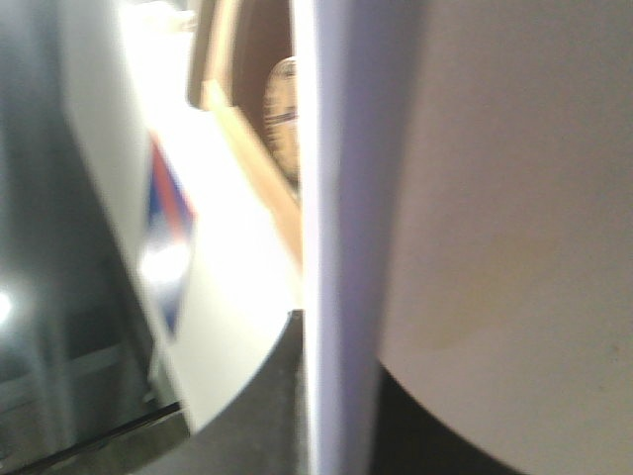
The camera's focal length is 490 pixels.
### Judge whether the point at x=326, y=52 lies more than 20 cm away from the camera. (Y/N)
N

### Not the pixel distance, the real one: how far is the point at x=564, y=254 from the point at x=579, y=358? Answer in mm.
53 mm

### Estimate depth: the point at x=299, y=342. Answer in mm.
97 mm

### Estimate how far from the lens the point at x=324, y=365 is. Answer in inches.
4.1 in

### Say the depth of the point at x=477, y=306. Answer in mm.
250 mm

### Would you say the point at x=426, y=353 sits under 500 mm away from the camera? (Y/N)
Y

